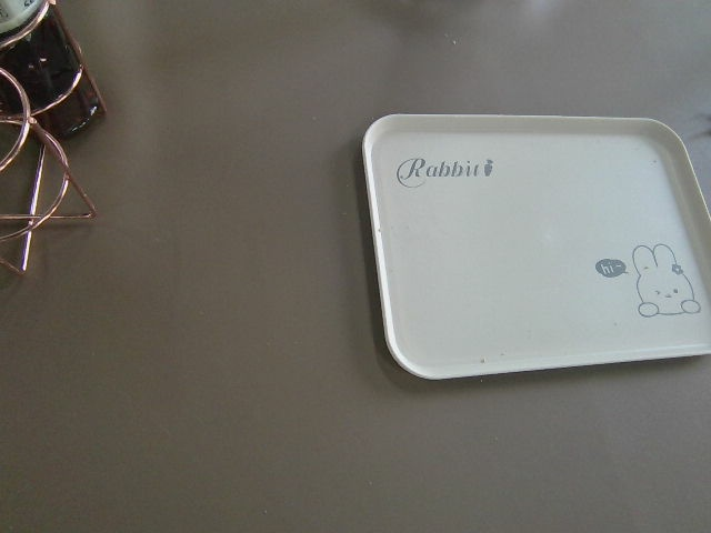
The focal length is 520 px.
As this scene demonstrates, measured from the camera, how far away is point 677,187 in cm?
47.5

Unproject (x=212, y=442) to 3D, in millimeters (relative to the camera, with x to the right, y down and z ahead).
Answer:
(-94, 113, 338)

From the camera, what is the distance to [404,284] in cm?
39.7

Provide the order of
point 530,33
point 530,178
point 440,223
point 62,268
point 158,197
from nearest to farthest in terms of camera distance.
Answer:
point 62,268 < point 158,197 < point 440,223 < point 530,178 < point 530,33

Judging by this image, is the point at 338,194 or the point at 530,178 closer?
the point at 338,194

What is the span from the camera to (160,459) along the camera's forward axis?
0.329 metres

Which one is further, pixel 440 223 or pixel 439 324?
pixel 440 223

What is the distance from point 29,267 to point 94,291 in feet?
0.157

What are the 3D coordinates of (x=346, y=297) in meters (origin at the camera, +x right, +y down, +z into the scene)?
(-0.007, 0.021, 0.387)

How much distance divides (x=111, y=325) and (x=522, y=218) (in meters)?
0.328

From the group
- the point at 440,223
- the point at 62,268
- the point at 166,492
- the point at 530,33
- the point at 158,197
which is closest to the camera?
the point at 166,492

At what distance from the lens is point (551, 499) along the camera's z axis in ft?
1.188

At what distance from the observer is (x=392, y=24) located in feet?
1.585

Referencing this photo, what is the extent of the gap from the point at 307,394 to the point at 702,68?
0.525m

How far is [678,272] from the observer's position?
443mm

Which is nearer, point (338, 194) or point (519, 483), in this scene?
point (519, 483)

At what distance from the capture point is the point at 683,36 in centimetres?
54.7

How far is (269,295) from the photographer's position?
14.84 inches

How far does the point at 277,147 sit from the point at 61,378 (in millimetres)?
229

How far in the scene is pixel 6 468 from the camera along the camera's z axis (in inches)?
12.33

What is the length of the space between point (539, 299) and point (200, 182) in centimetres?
28.1

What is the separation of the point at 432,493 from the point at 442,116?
0.301 meters

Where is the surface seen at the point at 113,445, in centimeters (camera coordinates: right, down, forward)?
(-15.4, 11.2, 32.7)
